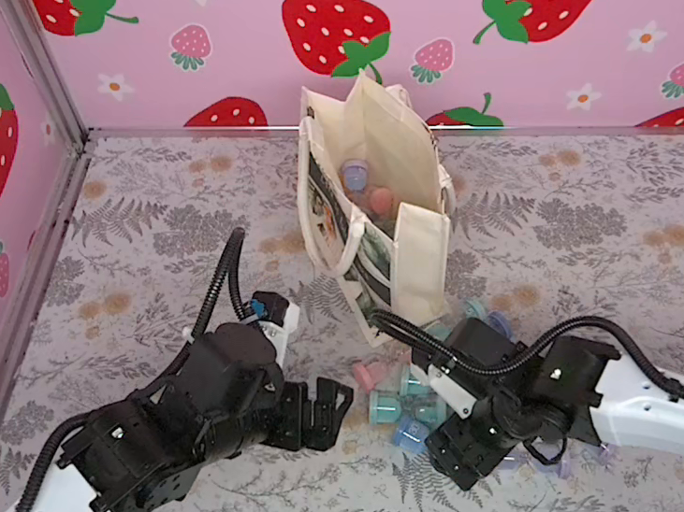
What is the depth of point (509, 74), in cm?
117.8
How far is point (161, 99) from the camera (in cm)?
122.0
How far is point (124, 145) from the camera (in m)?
1.22
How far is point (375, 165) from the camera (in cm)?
108.8
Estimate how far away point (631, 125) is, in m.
1.28
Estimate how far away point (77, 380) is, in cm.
93.9
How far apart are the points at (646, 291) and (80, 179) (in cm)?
94.7
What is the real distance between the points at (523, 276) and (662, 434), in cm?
53.3
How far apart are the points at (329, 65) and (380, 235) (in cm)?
46.2
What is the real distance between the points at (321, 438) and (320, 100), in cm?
44.9
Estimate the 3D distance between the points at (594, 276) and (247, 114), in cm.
66.3
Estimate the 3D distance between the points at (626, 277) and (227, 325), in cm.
69.0
